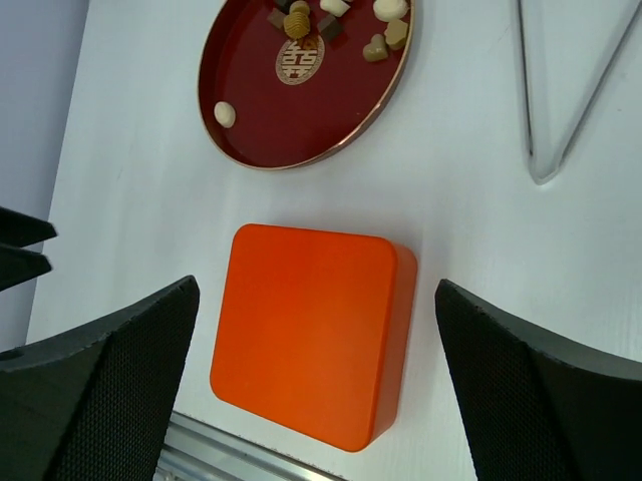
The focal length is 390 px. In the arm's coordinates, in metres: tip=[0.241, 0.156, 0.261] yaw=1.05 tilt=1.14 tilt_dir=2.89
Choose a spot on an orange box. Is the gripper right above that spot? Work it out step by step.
Orange box: at (317, 308)
Spot straight below the gripper: (453, 304)
Gap right in the image ≈ -0.105 m
Gap up in the image ≈ -0.004 m
Image right, in the arm's axes = (cos(yaw), sin(yaw)) = (cos(1.05), sin(1.05)) = (0.498, 0.867)
Image up, in the arm's axes = (-sin(yaw), cos(yaw)) = (-0.867, 0.498)
Move = gap right · image right + gap up · image up = -0.105 · (0.498, 0.867) + (-0.004) · (-0.867, 0.498) = (-0.049, -0.093) m
New position = tip + move = (0.241, 0.156) + (-0.049, -0.093) = (0.192, 0.063) m
Length of the move = √((-0.049)² + (-0.093)²) = 0.105 m
Lined up (within 0.02 m)? 0.105 ≥ 0.02, so no
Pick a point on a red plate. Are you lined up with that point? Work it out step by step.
Red plate: at (291, 125)
Spot straight below the gripper: (453, 304)
Gap right in the image ≈ -0.177 m
Gap up in the image ≈ 0.216 m
Image right, in the arm's axes = (cos(yaw), sin(yaw)) = (cos(1.05), sin(1.05)) = (0.498, 0.867)
Image up, in the arm's axes = (-sin(yaw), cos(yaw)) = (-0.867, 0.498)
Move = gap right · image right + gap up · image up = -0.177 · (0.498, 0.867) + 0.216 · (-0.867, 0.498) = (-0.275, -0.046) m
New position = tip + move = (0.241, 0.156) + (-0.275, -0.046) = (-0.034, 0.110) m
Length of the move = √((-0.275)² + (-0.046)²) = 0.279 m
Lined up (within 0.02 m)? 0.279 ≥ 0.02, so no
